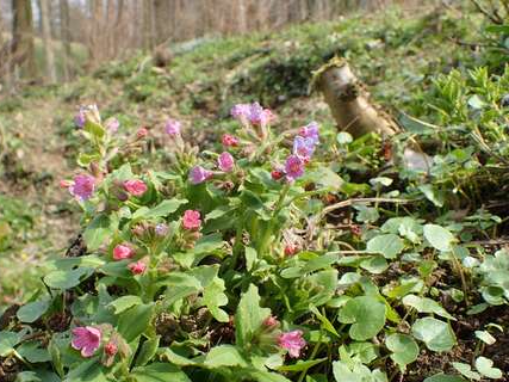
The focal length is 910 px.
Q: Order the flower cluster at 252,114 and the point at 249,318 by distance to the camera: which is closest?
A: That would be the point at 249,318.
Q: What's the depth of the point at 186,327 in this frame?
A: That's 0.769m.
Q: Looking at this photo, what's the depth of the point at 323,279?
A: It's about 0.778m away.
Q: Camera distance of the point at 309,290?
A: It's 0.773m away.
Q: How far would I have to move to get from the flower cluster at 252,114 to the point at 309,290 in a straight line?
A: Straight line: 0.173m.
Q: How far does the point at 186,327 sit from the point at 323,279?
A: Best guess: 0.124m.
